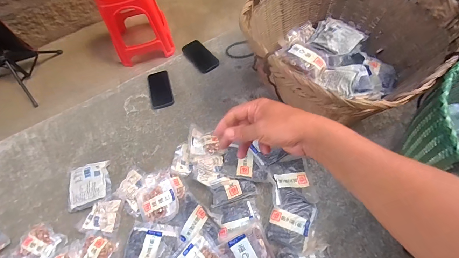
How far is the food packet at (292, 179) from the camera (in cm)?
71.7
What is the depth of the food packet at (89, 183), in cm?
75.7
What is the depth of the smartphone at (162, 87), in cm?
92.0
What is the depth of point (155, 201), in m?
0.706
